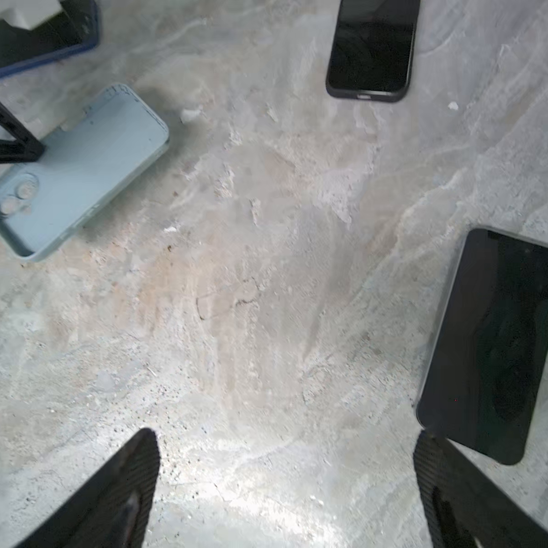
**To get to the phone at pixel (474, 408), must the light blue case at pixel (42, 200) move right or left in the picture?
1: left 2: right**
2

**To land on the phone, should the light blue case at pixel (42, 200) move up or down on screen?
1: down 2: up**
1

